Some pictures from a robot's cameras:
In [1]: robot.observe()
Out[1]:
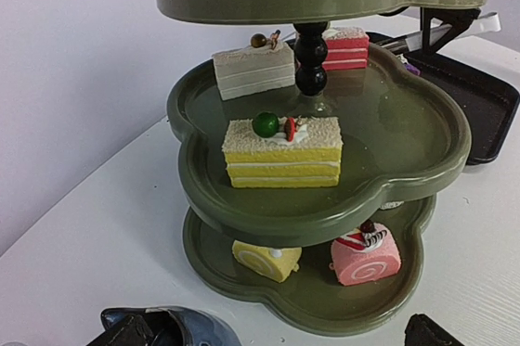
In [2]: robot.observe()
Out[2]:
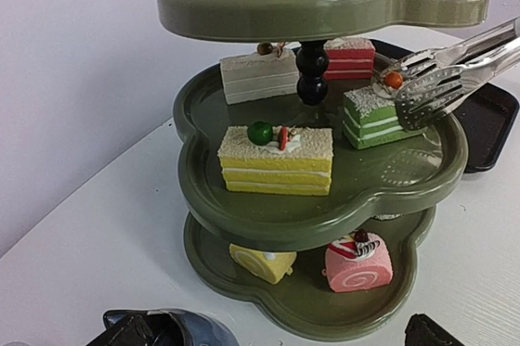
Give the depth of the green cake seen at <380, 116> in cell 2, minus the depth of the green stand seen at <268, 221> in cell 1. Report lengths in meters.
0.04 m

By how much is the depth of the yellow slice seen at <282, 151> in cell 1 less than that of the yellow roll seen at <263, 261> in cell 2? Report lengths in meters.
0.09 m

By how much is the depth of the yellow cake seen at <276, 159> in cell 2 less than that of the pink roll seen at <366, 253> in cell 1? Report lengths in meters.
0.07 m

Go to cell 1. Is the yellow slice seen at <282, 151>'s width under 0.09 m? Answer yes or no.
yes

